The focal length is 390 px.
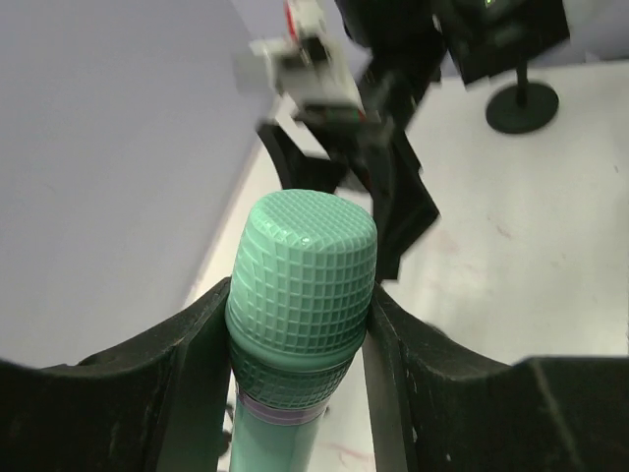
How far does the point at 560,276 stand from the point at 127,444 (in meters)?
0.60

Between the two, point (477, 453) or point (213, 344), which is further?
point (213, 344)

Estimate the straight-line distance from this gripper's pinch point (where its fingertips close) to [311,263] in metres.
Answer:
0.05

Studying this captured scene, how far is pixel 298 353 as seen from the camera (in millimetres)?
108

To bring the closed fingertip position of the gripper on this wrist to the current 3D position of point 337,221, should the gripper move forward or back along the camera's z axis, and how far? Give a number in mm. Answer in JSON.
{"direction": "back", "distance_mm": 40}

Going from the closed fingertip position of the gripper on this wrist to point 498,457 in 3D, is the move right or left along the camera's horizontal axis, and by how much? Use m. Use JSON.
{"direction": "right", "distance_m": 0.027}

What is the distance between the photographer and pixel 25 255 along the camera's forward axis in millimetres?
529

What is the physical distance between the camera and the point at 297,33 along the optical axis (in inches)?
8.54

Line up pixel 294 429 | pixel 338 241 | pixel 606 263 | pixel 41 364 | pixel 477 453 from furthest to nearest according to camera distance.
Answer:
pixel 41 364 > pixel 606 263 > pixel 294 429 > pixel 338 241 > pixel 477 453

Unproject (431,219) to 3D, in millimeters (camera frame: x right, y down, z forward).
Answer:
(88, -16, 295)

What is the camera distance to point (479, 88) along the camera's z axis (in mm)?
743

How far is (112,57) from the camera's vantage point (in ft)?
2.01

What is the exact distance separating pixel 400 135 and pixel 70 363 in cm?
62.1

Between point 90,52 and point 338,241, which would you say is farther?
point 90,52

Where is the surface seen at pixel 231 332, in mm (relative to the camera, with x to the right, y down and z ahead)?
(-26, 28, 115)

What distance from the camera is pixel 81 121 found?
1.898 feet

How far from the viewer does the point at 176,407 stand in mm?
75

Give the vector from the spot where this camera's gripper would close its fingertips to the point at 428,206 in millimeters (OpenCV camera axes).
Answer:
(88, -44, 135)

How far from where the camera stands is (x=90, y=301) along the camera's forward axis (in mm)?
617

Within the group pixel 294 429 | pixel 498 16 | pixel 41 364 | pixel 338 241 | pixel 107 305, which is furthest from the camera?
pixel 107 305

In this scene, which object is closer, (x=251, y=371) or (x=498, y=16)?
(x=251, y=371)

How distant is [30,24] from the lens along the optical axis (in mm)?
513

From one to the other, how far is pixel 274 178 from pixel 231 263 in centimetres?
21.1

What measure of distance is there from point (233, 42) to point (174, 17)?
0.530 feet

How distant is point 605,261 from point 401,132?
1.475 feet

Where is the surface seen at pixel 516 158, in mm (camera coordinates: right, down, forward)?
(335, -138, 643)

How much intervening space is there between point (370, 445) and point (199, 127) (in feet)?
2.14
